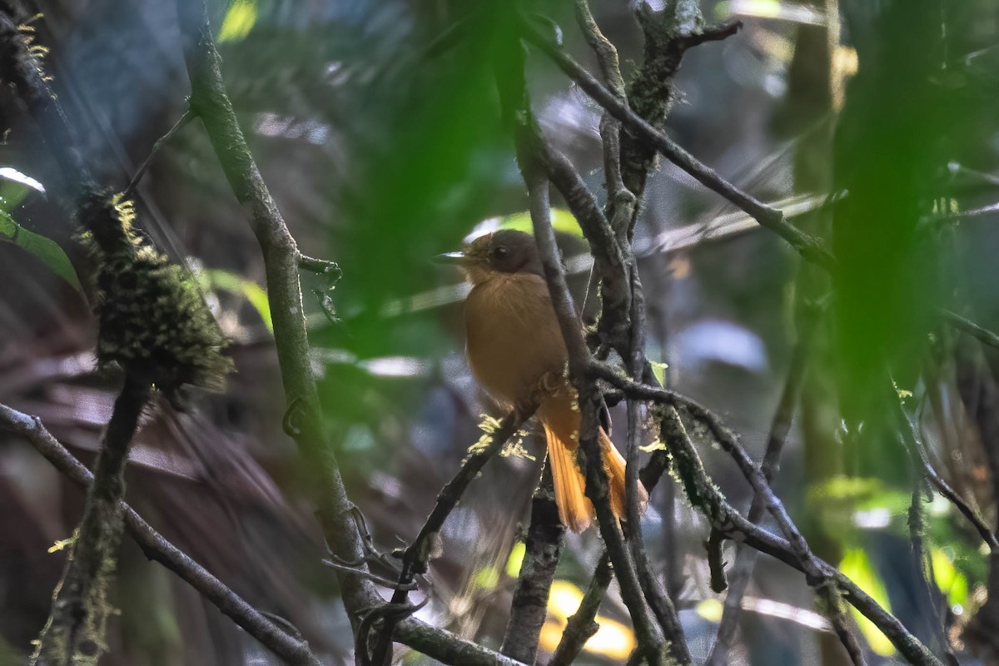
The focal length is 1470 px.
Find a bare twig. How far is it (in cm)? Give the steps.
Location: (580, 385)
Endpoints: (505, 90), (650, 659)
Size in pixels = √((650 - 505)² + (659 - 90)²) = 587 px
True size ≈ 28.6 cm
Depth = focal length · true size / size in pixels = 1470 · 28.6 / 587 = 71.6 cm
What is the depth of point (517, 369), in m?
1.080
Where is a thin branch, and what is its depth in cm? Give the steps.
Location: (680, 156)
Endpoints: (521, 24), (830, 266)
Size in pixels = √((830 - 521)² + (266 - 24)²) = 392 px
True size ≈ 20.0 cm
Depth = focal length · true size / size in pixels = 1470 · 20.0 / 392 = 75.0 cm
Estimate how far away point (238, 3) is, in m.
0.558
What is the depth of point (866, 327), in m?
0.457
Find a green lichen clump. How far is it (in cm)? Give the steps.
Location: (149, 306)
Endpoints: (86, 196), (201, 386)
Size in pixels = √((201 - 86)² + (386 - 196)²) = 222 px
True size ≈ 9.8 cm
Depth = focal length · true size / size in pixels = 1470 · 9.8 / 222 = 64.9 cm
